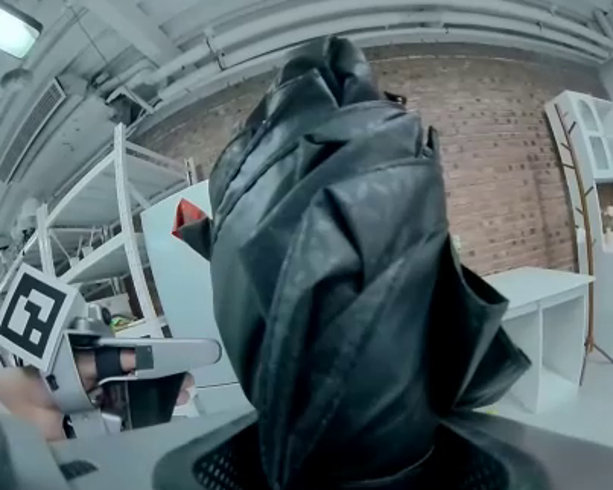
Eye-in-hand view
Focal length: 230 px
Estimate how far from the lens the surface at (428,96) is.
133.5 cm.

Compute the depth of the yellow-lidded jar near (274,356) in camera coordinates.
I can't see the yellow-lidded jar here.

